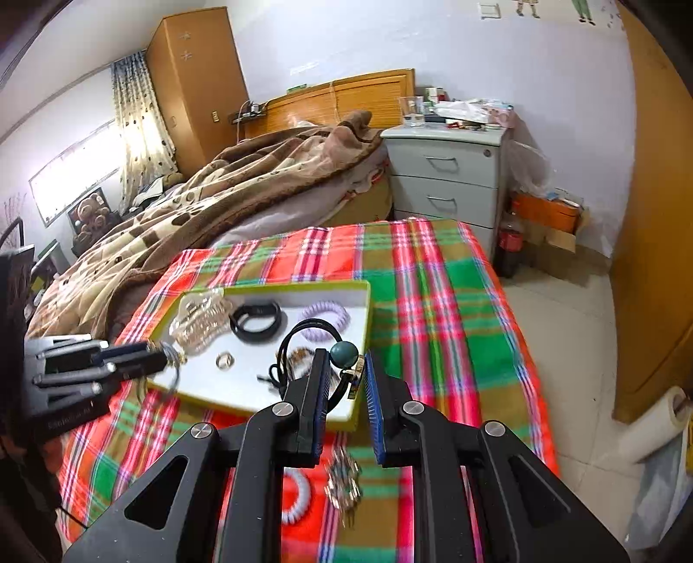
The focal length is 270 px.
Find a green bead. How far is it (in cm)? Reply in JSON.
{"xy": [342, 354], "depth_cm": 12.1}
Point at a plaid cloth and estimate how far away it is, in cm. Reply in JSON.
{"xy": [444, 331], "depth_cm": 24.8}
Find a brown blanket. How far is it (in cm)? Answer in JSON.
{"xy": [268, 169], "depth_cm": 103.6}
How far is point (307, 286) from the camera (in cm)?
29.8
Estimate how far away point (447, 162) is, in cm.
72.9
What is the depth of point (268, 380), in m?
0.24
